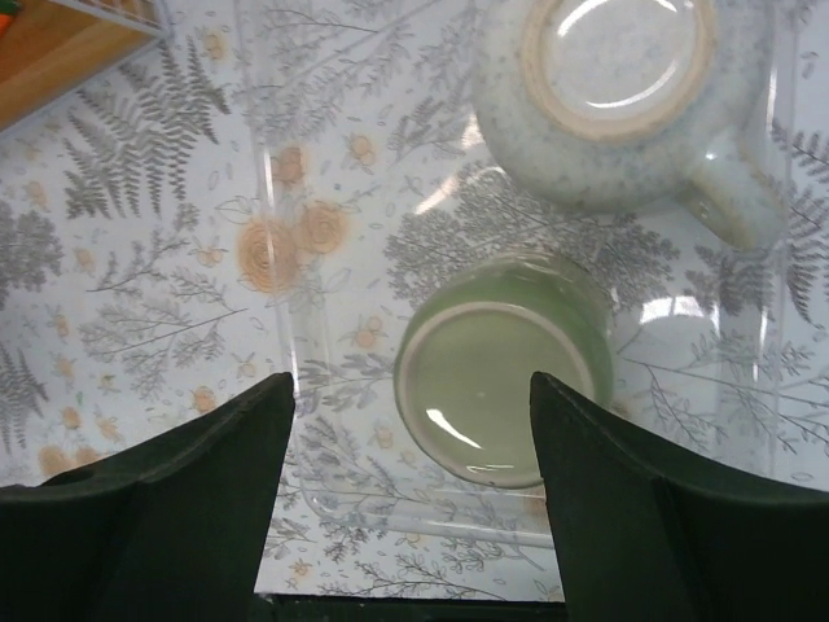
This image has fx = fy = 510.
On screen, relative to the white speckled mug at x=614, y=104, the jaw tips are lower.
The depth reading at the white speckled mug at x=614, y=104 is 15.0 cm.
